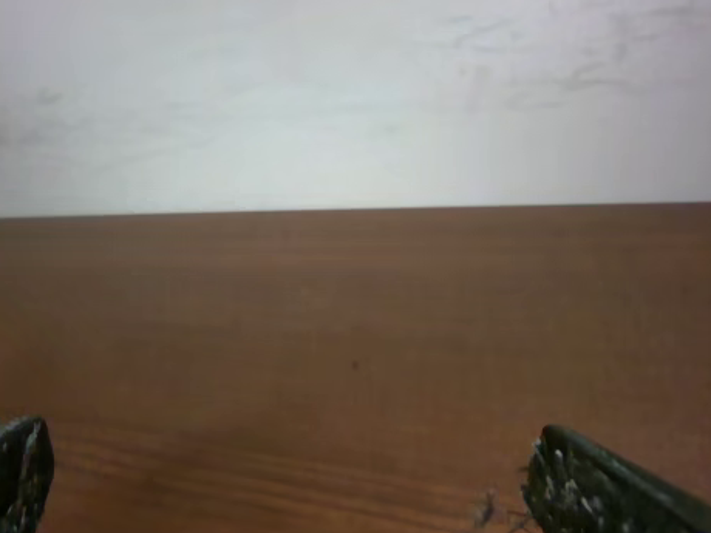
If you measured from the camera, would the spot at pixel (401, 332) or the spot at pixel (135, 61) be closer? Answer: spot at pixel (401, 332)
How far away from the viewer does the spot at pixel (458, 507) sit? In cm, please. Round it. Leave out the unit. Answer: 27
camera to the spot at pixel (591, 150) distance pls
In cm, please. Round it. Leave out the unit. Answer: 57
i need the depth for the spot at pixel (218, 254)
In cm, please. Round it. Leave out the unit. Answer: 56
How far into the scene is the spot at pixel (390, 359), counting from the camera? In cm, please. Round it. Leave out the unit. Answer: 38
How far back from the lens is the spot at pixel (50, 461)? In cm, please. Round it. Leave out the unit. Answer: 9
